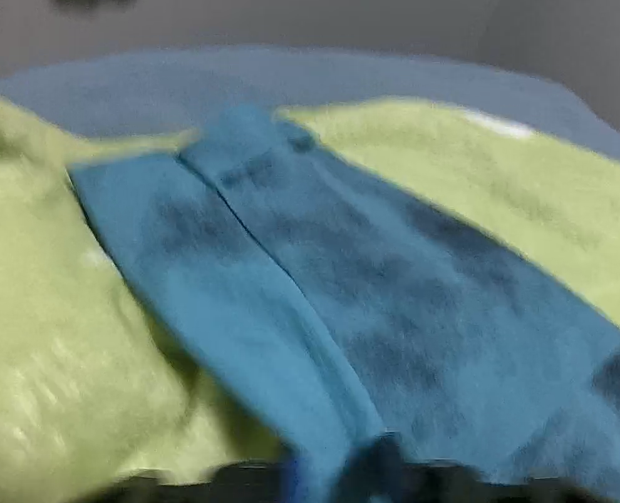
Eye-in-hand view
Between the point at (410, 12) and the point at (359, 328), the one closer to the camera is the point at (359, 328).
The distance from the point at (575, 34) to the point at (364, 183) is 201.9 centimeters.
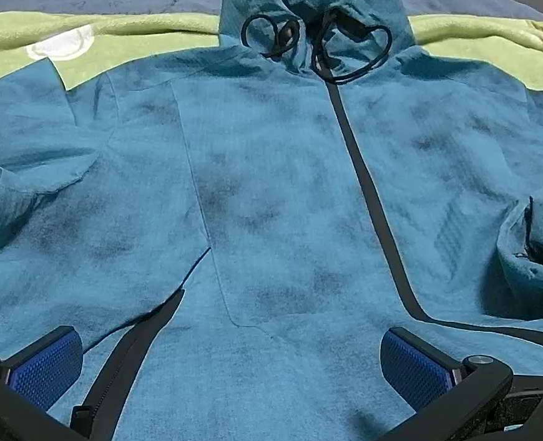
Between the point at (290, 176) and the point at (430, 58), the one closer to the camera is the point at (290, 176).
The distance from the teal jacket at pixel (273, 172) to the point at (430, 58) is 32.8 centimeters.
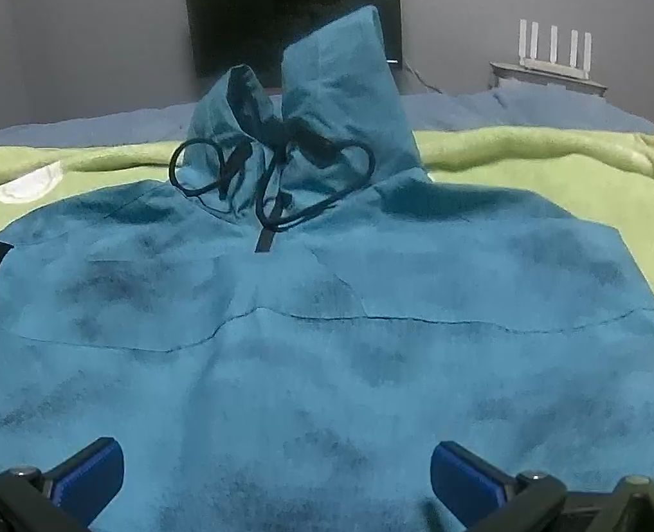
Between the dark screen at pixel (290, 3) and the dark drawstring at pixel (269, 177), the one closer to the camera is the dark drawstring.
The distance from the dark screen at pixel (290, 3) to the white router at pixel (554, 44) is 102.3 centimeters.
